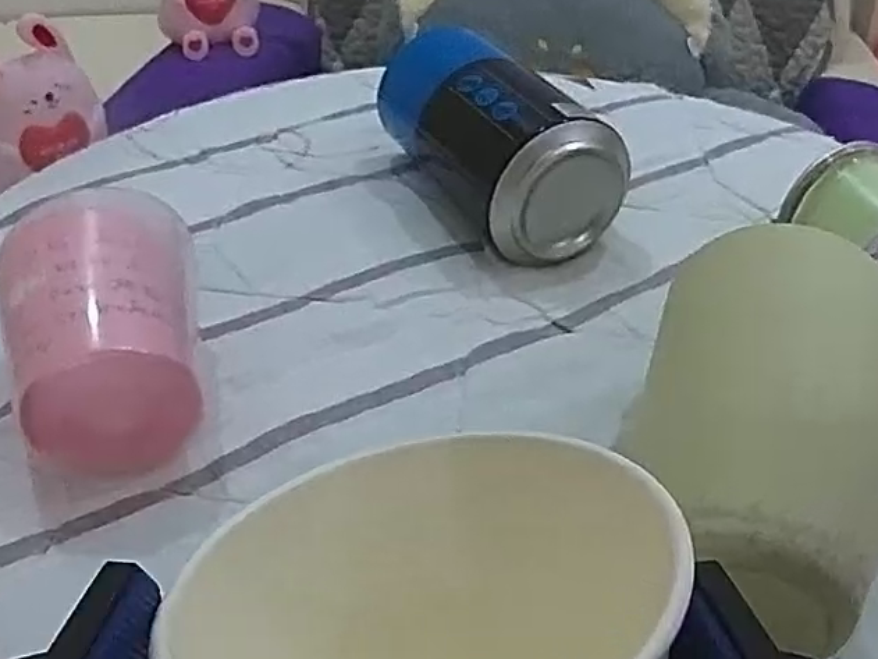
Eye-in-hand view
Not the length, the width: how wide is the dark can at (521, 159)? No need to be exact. 6 cm
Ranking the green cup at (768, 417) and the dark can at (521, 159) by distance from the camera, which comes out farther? the dark can
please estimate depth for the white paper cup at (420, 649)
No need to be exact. 13 cm
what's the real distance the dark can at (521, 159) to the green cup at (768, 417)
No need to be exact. 15 cm
